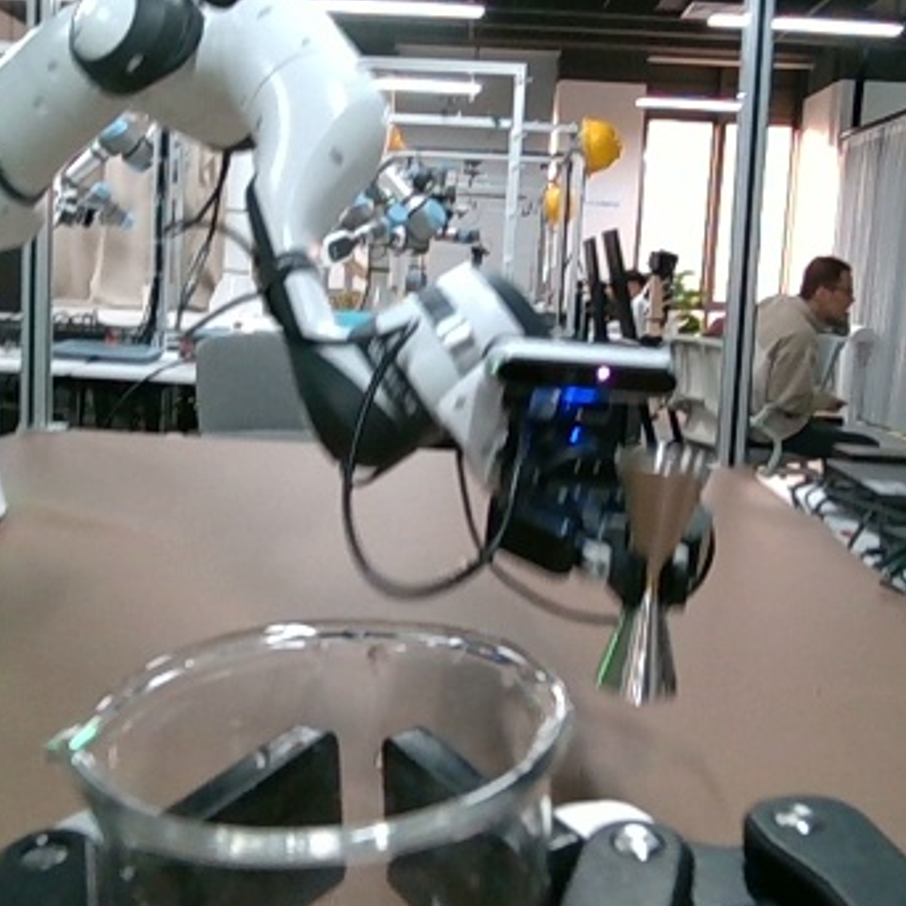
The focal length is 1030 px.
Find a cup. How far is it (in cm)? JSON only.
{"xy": [319, 804], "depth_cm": 13.7}
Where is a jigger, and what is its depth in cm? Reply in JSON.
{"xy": [660, 475], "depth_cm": 54.3}
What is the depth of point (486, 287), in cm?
66.5
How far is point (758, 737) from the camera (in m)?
0.674
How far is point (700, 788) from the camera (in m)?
0.604
